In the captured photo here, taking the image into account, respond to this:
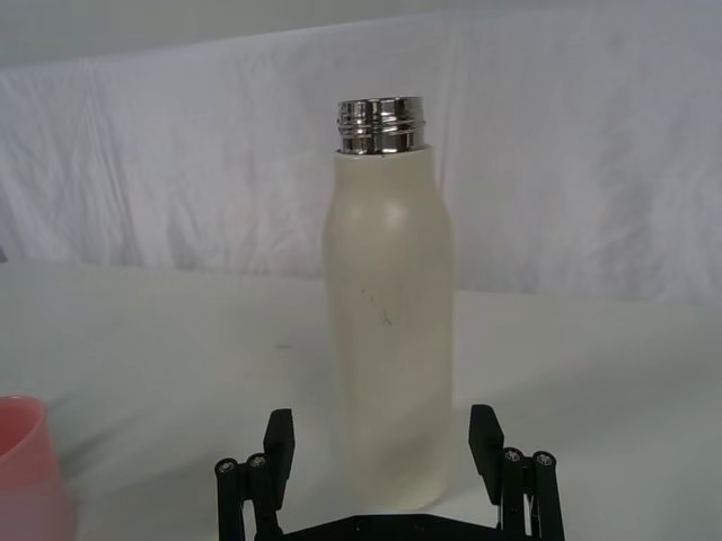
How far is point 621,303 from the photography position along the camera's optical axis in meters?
0.490

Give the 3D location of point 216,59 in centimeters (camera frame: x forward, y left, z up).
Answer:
(58.1, 19.8, 28.8)

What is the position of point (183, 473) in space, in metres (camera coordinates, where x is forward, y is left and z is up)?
(0.300, 0.125, -0.134)

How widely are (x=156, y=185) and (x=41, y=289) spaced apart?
22.3 centimetres

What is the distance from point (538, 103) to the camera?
0.483 metres

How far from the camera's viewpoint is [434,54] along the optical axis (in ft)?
1.621

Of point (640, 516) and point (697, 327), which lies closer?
point (640, 516)

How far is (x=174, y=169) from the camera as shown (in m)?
0.662

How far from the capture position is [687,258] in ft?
1.657

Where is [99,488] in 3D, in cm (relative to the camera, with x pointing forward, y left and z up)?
(29.3, 17.8, -14.1)

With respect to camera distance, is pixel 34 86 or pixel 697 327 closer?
pixel 697 327

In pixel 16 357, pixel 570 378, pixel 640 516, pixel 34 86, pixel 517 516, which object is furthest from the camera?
pixel 34 86

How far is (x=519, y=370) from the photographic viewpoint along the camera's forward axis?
0.387 meters

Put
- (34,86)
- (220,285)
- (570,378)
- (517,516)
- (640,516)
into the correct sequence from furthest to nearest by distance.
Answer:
(34,86)
(220,285)
(570,378)
(640,516)
(517,516)

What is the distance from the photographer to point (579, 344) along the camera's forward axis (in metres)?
0.419

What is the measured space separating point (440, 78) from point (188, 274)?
0.439 m

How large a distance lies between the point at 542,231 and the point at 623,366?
20.7 cm

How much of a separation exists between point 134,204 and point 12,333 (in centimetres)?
26.7

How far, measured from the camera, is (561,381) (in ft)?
1.204

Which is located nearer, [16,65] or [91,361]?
[91,361]

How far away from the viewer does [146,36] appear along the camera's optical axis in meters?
0.629

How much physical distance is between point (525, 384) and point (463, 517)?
0.145 metres

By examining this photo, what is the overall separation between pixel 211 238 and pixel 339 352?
0.517m
